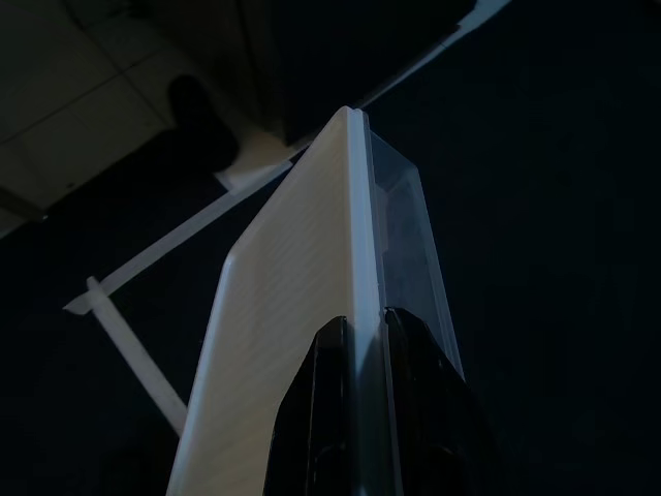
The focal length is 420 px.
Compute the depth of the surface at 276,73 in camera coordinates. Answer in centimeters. 58.1 cm
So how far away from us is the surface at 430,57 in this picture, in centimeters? 89.1 cm
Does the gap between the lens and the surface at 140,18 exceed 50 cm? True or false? true
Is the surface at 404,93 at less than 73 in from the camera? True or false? true
